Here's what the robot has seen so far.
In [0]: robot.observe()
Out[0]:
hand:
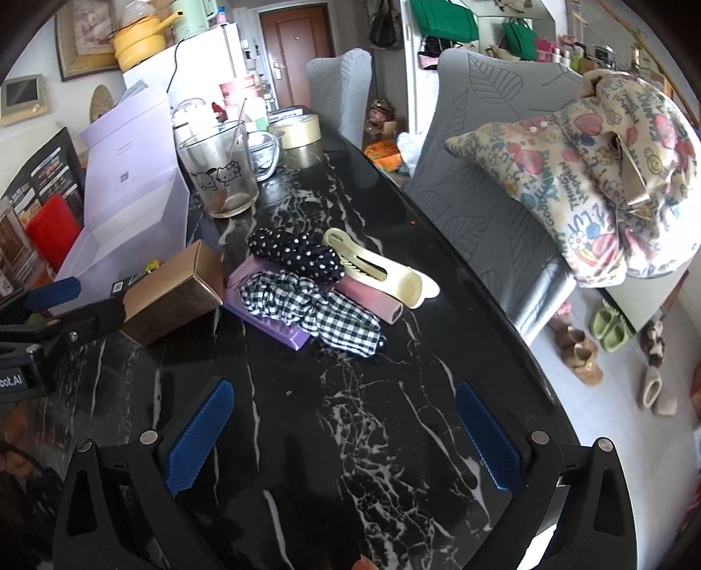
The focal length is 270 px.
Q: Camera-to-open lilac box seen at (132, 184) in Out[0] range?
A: About 33.5 centimeters from the camera.
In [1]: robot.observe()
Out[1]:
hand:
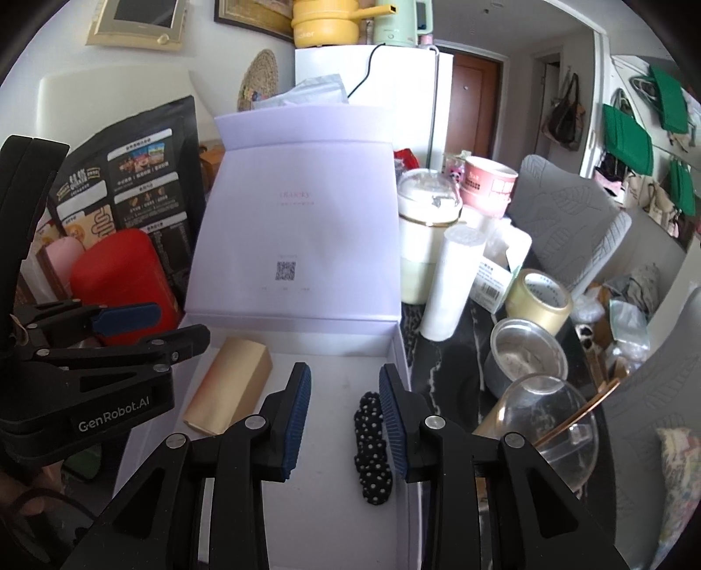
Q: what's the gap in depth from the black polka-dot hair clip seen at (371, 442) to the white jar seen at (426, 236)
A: By about 8.4 centimeters.
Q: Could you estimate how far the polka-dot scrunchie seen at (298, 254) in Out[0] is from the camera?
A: That's 18.8 centimeters.
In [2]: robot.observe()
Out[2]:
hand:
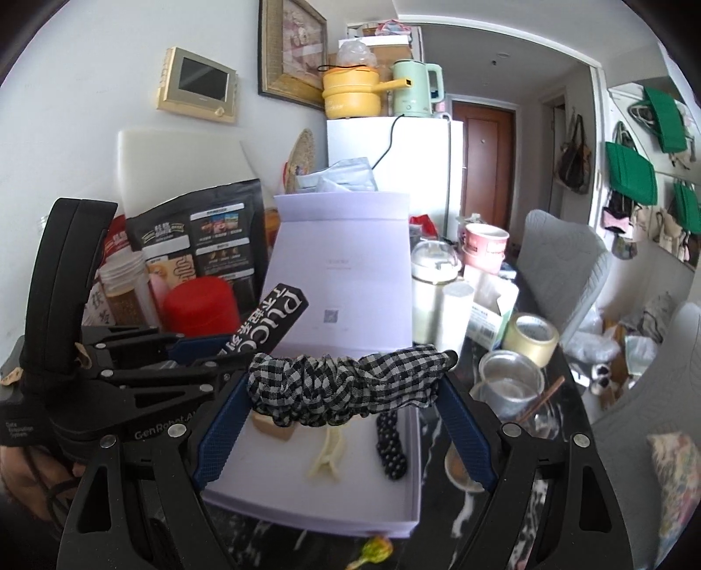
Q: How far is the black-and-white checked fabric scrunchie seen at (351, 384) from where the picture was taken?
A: Roughly 10.1 centimeters.
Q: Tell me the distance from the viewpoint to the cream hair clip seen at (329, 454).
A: Approximately 25.5 centimeters.
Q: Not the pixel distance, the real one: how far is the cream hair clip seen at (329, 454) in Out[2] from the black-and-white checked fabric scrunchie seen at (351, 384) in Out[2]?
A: About 20.4 centimeters, straight-line.
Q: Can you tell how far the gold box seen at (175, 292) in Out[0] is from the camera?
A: Somewhere near 16.6 centimeters.
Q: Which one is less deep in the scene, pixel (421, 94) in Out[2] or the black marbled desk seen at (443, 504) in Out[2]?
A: Looks like the black marbled desk seen at (443, 504) in Out[2].
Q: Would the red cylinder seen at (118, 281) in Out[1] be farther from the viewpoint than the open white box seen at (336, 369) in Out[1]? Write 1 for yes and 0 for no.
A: 0
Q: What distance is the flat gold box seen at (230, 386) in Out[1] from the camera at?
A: The flat gold box seen at (230, 386) in Out[1] sits about 21.1 centimeters away.
